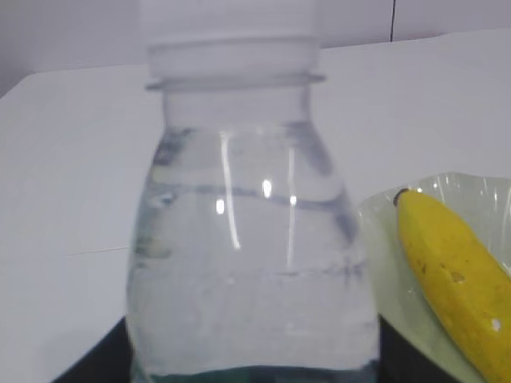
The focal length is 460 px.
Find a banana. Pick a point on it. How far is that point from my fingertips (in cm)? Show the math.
Where the fingertips would meet: at (253, 328), depth: about 12.0 cm
Banana: at (491, 320), depth: about 21.5 cm
Forward = object depth - fingertip depth = 21.5 - 12.0 = 9.5 cm
Right of the fingertips: about 11.2 cm
Down from the fingertips: about 2.0 cm
Distance = sqrt(forward^2 + right^2 + down^2) = sqrt(9.5^2 + 11.2^2 + 2.0^2) = 14.8 cm
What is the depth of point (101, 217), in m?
0.386
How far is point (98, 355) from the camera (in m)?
0.088
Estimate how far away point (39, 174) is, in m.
0.465
